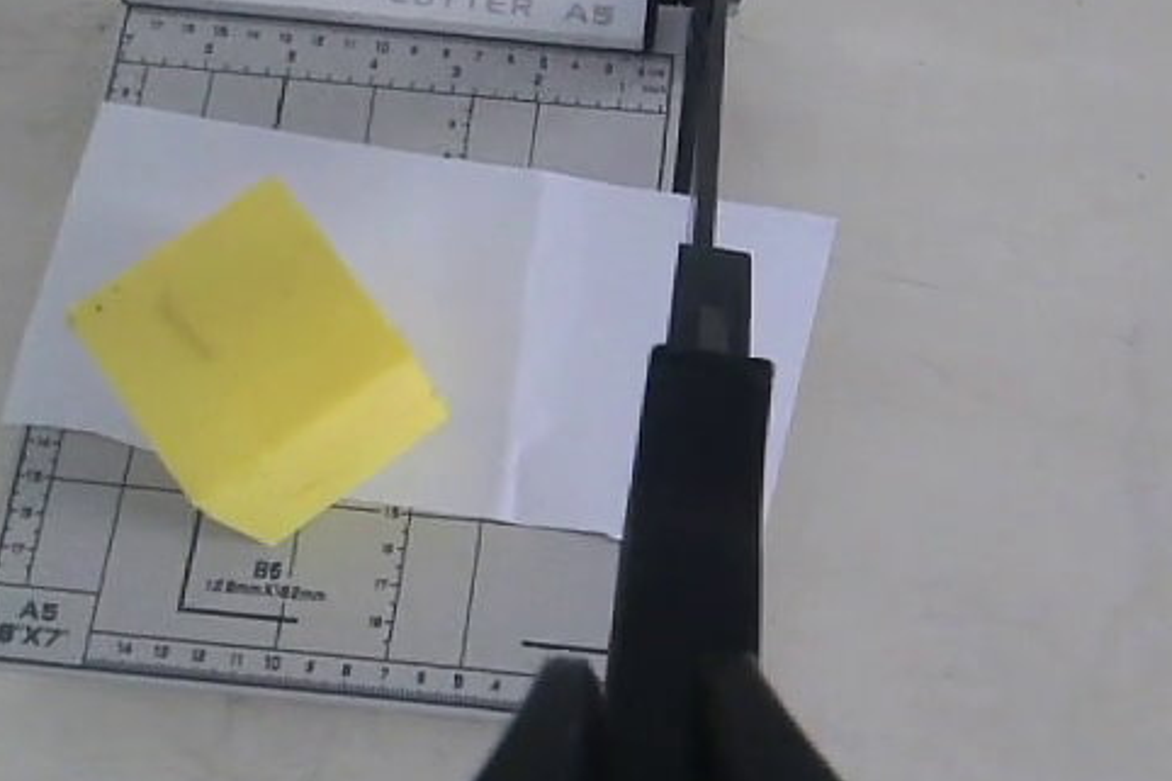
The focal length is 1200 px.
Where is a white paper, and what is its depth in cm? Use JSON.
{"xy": [526, 281], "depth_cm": 34.7}
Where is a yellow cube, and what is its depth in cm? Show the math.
Position in the image: (249, 354)
Edges: (174, 241), (347, 492)
Size in the image = sqrt((347 - 174)^2 + (492 - 241)^2) = 305 px
True size: about 7.7 cm
Distance from the camera = focal length * true size / size in the image = 1200 * 7.7 / 305 = 30.3 cm
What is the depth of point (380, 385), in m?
0.28
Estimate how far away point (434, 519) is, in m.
0.33
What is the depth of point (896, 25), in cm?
40.7
